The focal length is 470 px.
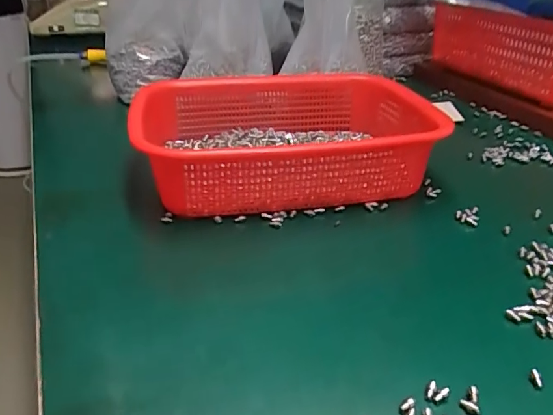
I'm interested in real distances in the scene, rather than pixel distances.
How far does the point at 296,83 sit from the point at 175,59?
22.6cm

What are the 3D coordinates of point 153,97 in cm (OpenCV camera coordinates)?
(-13.5, -12.0, 51.9)

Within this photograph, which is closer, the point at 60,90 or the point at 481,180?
the point at 481,180

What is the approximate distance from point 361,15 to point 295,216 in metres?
0.385

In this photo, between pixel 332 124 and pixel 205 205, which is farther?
pixel 332 124

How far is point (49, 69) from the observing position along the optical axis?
98.3cm

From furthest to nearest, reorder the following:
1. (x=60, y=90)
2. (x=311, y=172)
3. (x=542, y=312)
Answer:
(x=60, y=90) → (x=311, y=172) → (x=542, y=312)

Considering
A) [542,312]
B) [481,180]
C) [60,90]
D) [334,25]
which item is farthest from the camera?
[60,90]

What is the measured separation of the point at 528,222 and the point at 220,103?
33.4 centimetres

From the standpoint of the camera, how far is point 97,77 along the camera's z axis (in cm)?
96.2

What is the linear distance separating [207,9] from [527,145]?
19.58 inches

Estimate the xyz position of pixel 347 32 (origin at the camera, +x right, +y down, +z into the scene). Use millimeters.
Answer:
(86, -214, 576)

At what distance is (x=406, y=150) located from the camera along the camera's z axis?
406 mm

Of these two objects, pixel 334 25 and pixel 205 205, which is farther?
pixel 334 25

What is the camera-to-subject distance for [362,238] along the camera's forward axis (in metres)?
0.417

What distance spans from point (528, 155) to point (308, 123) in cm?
25.5

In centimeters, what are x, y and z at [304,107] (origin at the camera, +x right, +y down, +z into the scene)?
(3.4, -11.9, 56.3)

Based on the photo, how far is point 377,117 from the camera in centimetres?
56.5

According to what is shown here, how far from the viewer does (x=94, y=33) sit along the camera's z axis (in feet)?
3.593

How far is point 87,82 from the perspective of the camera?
0.996 metres

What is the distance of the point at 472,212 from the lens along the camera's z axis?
16.58 inches

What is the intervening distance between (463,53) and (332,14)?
0.267 m

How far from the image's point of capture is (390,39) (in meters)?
0.771
